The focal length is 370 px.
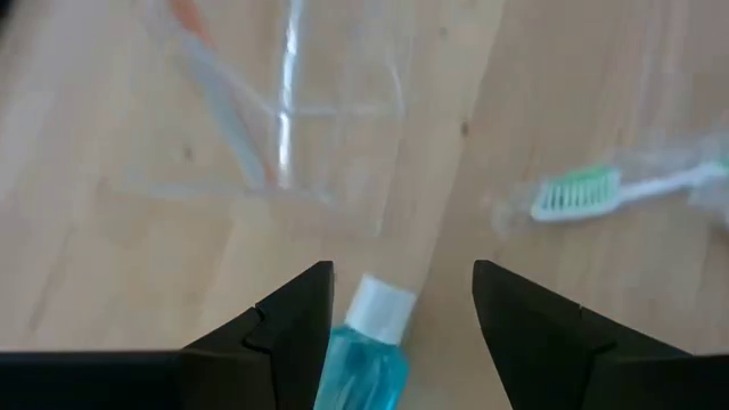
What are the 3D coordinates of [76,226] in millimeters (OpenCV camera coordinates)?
(-155, 9, 194)

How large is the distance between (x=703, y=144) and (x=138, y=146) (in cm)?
25.4

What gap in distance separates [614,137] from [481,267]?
8.9 cm

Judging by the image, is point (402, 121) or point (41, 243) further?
point (41, 243)

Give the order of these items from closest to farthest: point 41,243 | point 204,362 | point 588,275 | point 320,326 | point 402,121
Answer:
point 204,362
point 320,326
point 588,275
point 402,121
point 41,243

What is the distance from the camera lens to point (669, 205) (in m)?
0.14

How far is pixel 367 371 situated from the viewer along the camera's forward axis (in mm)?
144

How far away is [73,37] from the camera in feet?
0.72

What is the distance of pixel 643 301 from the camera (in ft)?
0.43

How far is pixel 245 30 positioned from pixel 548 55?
0.486 ft

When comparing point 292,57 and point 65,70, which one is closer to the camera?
point 292,57

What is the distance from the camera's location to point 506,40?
0.16m

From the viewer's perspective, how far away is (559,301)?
78 mm

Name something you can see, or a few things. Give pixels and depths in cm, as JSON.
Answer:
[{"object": "white cap", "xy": [381, 310], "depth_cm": 15.1}]

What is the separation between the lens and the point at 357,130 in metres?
0.17

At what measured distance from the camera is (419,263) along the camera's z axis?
152 millimetres

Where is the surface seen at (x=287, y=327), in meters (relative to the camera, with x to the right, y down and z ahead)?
(-0.014, 0.021, 0.067)

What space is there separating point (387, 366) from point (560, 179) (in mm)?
100
